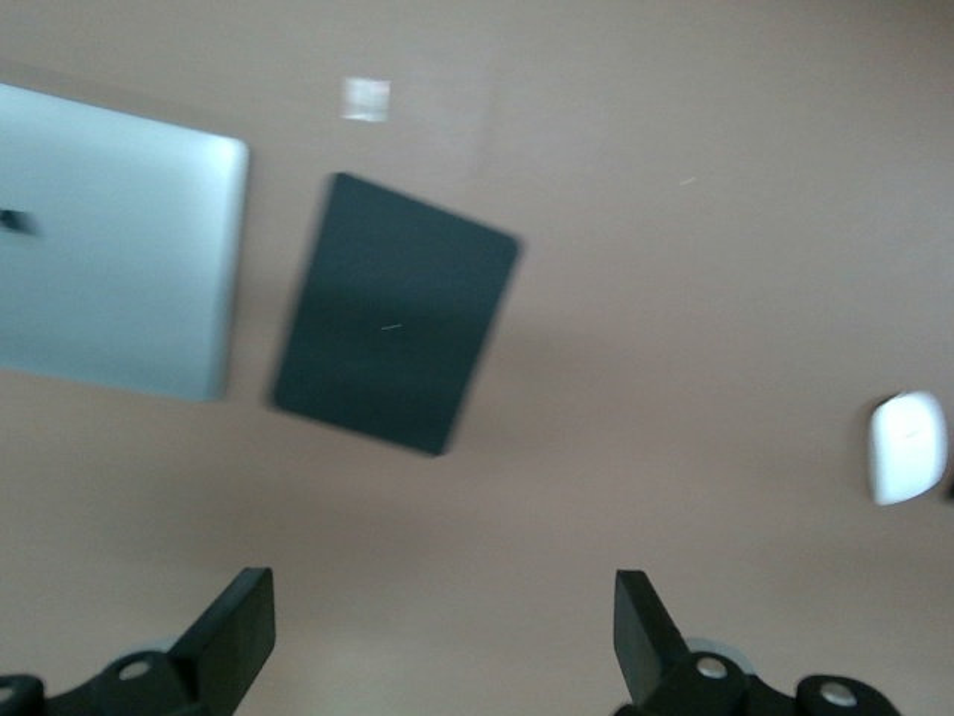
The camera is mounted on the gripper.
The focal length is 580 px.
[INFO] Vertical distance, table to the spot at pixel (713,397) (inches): 0.0
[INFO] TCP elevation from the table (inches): 13.5
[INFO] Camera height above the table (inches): 19.0
